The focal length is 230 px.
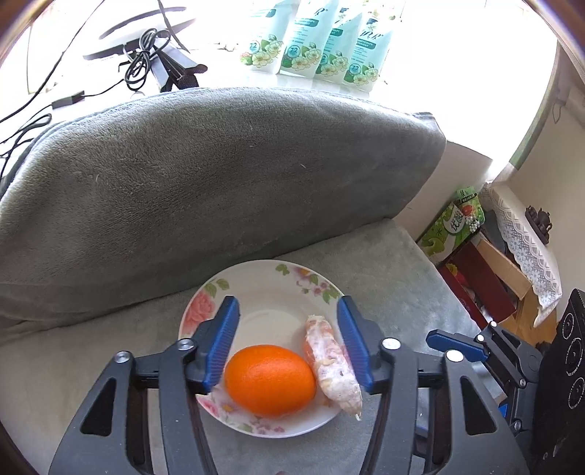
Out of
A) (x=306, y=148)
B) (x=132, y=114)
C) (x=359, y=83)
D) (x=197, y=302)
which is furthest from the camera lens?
(x=359, y=83)

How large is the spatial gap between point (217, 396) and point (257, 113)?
0.722ft

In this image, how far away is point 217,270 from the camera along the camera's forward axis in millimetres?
242

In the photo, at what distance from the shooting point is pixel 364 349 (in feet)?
0.246

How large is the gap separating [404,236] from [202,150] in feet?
1.159

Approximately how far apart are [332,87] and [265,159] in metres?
0.266

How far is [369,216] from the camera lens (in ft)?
1.085

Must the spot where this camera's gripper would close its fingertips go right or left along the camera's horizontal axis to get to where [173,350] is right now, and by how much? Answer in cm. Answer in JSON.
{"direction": "left", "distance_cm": 4.3}

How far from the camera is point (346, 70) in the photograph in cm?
29.1

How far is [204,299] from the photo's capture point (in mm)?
202

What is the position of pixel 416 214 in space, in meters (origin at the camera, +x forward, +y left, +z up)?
(0.503, -0.327, 0.072)

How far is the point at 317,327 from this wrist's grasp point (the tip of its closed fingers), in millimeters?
79

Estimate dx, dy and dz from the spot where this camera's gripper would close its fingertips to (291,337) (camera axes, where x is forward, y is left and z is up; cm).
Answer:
(8.8, -0.4, -6.3)

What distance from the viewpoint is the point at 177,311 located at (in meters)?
0.212

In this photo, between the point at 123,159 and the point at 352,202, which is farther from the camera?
the point at 352,202

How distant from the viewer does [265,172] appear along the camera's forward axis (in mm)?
167

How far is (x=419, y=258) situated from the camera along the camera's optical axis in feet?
1.093

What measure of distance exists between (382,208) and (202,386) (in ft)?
1.100

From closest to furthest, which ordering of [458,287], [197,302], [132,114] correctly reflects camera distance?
[132,114]
[197,302]
[458,287]

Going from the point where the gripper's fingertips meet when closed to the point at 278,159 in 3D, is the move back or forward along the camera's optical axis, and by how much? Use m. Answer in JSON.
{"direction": "forward", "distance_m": 0.032}

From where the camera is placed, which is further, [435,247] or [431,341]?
[435,247]

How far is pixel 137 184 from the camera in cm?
10.8

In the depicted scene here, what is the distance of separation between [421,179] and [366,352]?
1.063ft

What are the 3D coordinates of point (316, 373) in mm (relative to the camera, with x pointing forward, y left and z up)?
(154, -22, -103)

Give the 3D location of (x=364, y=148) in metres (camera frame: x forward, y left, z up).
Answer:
(0.198, -0.075, 0.093)

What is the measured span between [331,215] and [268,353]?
7.10 inches

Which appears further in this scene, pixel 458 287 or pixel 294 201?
pixel 458 287
